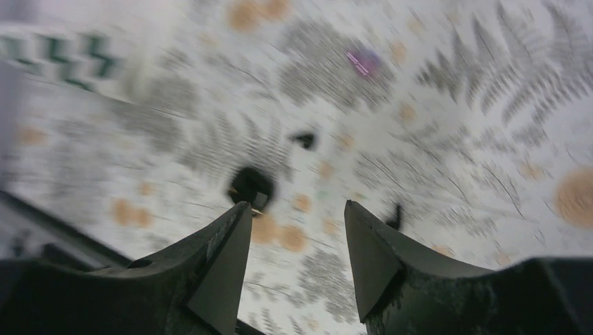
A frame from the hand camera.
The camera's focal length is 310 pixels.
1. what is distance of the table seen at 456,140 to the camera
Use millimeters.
about 264 millimeters
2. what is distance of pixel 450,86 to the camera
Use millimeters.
about 266 millimeters
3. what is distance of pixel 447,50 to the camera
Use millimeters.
about 267 millimeters
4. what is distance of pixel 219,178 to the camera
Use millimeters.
about 357 millimeters
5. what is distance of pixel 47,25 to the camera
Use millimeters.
about 454 millimeters
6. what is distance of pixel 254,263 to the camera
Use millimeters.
about 340 millimeters
